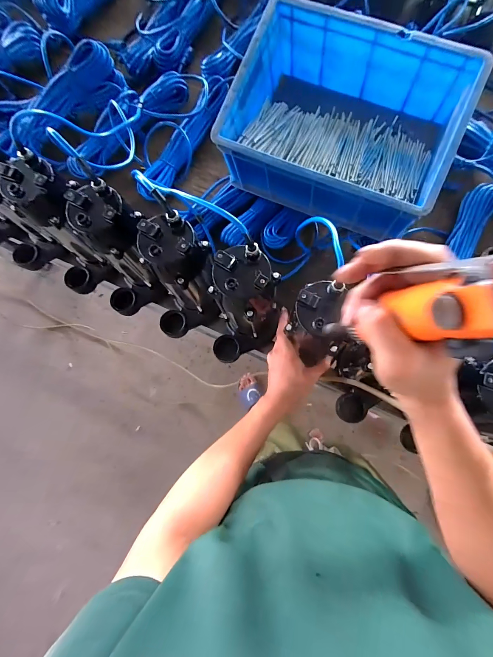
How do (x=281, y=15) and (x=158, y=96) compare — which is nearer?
(x=281, y=15)

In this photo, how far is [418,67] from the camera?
531mm

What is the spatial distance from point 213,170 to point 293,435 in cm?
66.2

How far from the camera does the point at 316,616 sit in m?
0.220

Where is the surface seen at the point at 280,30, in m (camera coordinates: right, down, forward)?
(0.071, -0.591, 0.599)

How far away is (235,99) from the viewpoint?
558 mm

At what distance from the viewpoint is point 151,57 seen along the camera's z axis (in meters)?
0.834

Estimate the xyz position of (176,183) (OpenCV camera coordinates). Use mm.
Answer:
(-165, -349, 739)

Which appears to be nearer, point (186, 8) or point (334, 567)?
point (334, 567)

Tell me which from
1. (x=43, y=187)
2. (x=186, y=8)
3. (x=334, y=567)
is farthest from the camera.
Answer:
(x=186, y=8)

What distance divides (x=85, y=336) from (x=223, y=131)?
4.627ft

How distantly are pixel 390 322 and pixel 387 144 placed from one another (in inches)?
22.70

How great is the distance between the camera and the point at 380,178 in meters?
0.554

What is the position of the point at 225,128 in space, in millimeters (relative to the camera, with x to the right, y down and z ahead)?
(-36, -368, 561)

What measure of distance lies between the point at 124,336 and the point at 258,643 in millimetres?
1437

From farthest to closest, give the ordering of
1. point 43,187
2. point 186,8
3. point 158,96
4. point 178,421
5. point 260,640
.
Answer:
point 178,421
point 186,8
point 158,96
point 43,187
point 260,640

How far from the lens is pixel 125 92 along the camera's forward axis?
0.745 metres

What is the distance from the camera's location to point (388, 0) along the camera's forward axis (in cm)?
76.3

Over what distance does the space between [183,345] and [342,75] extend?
3.871 ft

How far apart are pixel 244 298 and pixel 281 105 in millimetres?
478

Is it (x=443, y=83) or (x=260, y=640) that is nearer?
(x=260, y=640)

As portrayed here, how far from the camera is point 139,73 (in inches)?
32.97

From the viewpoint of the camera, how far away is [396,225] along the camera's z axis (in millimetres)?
539
